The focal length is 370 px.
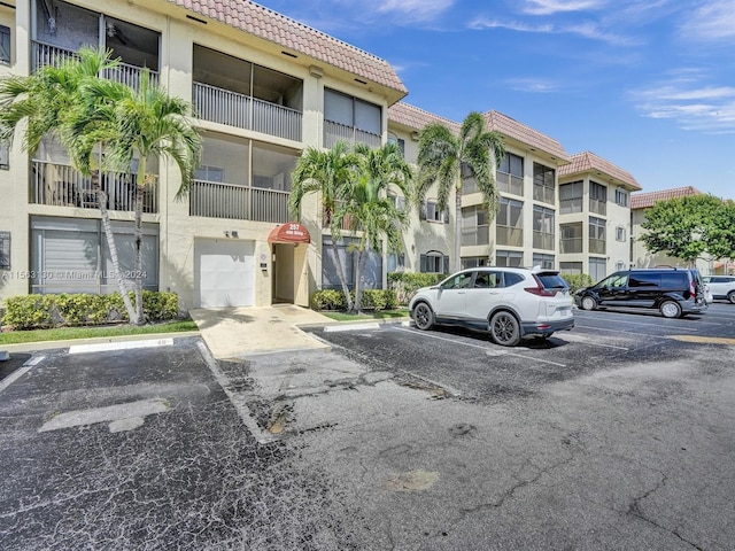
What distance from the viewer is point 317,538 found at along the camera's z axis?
2.54 metres

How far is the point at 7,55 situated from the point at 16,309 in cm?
728

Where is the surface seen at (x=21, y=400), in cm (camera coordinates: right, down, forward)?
(-477, 172, 515)

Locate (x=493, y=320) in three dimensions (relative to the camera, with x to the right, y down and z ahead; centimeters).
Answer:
(312, 112, 927)

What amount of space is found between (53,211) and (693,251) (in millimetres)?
39162

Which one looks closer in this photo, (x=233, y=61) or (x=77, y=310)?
(x=77, y=310)

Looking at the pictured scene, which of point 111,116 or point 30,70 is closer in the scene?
point 111,116

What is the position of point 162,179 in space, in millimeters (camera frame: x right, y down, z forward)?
(-6491, -3036, 11844)

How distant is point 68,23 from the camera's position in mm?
11109

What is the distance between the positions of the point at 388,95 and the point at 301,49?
4.59 m

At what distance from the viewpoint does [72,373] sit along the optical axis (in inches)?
253

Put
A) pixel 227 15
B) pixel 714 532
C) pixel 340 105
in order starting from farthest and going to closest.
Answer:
pixel 340 105
pixel 227 15
pixel 714 532

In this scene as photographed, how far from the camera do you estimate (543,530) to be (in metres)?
2.63

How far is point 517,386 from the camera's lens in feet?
19.8

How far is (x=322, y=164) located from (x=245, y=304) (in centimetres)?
574

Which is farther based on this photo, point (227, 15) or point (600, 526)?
point (227, 15)

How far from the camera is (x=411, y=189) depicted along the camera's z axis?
15055mm

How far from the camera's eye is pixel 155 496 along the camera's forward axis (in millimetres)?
3014

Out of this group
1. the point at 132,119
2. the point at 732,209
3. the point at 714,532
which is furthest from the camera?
the point at 732,209

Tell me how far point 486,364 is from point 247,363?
4704 millimetres

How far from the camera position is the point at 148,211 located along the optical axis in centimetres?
1179

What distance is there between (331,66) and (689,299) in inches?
657

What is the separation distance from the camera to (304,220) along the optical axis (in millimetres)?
14492
